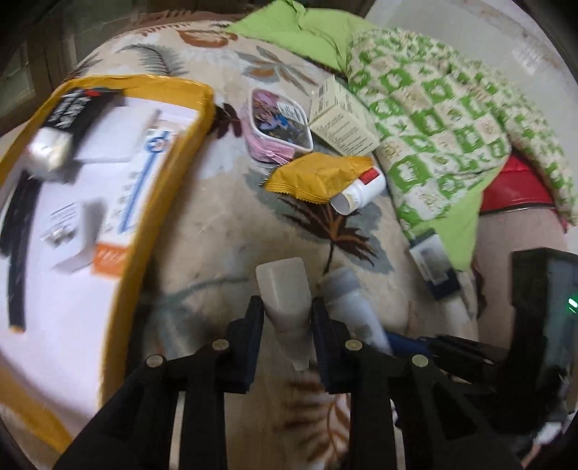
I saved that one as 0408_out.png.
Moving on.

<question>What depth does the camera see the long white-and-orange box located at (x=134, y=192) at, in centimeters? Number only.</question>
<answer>12.9</answer>
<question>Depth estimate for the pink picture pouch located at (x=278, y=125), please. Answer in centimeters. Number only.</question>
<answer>18.5</answer>
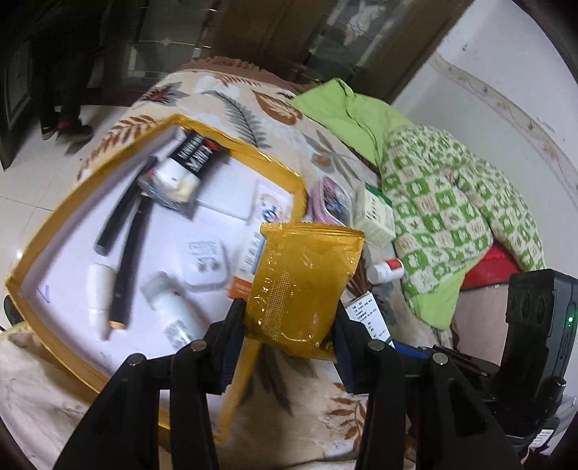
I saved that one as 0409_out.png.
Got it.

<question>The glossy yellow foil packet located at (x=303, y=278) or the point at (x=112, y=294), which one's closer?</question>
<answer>glossy yellow foil packet located at (x=303, y=278)</answer>
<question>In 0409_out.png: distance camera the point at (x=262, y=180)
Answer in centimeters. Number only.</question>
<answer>30.6</answer>
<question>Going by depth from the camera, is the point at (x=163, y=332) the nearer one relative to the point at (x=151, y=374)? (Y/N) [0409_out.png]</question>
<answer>N</answer>
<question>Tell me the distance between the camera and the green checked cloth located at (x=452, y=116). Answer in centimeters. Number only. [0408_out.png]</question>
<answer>19.7</answer>
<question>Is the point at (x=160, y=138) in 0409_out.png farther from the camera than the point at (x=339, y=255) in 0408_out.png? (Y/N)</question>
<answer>Y</answer>
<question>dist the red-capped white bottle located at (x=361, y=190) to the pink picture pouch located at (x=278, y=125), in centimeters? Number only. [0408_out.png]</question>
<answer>9.7</answer>
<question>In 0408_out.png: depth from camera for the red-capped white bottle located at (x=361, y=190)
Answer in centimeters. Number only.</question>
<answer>19.1</answer>
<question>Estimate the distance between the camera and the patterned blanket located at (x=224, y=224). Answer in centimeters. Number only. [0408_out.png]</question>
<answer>16.6</answer>
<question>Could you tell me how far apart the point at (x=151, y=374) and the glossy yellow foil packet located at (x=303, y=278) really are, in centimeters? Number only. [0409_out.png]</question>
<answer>8.5</answer>
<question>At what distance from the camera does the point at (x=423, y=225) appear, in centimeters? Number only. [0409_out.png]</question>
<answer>37.5</answer>
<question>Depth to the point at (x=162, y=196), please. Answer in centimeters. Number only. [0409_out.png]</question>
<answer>20.7</answer>
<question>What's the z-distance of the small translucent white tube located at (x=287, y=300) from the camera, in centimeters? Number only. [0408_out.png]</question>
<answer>11.1</answer>
